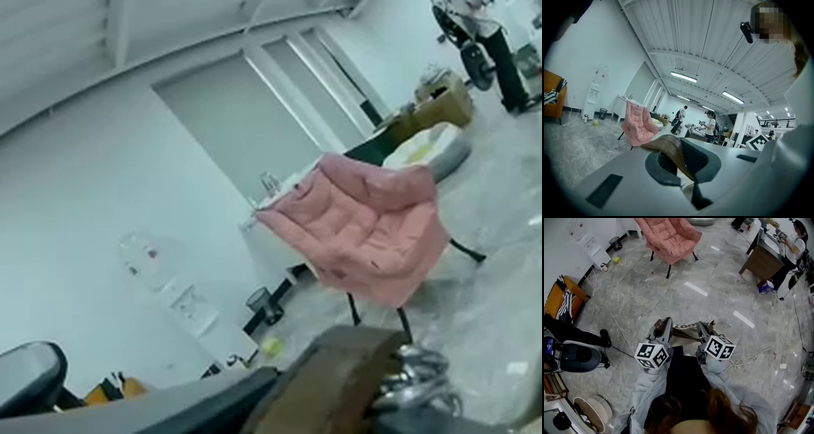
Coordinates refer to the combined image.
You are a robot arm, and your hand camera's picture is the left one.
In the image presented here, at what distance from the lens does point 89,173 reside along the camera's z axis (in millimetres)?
2216

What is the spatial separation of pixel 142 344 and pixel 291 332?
115.3 centimetres

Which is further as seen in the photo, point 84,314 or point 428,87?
point 428,87

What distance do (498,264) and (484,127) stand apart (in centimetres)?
217.4

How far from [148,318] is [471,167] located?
287.7cm

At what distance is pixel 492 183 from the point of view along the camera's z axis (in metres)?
1.683

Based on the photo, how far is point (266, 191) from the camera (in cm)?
314.0

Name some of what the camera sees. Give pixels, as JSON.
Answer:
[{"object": "metal buckle", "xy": [428, 378]}]

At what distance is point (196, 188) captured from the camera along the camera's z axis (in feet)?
8.673

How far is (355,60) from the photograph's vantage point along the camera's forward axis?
456.6cm

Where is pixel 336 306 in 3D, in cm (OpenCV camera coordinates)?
(44.1, 61.0, 189.5)

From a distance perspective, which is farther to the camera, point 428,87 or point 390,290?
point 428,87

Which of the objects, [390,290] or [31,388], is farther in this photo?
[390,290]

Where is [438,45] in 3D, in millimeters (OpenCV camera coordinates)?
(2847, -2978, 4239)

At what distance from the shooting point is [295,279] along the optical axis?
2783 mm

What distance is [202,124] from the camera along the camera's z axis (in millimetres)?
3024

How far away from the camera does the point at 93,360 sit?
1835 millimetres

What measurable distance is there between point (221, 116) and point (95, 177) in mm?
1530
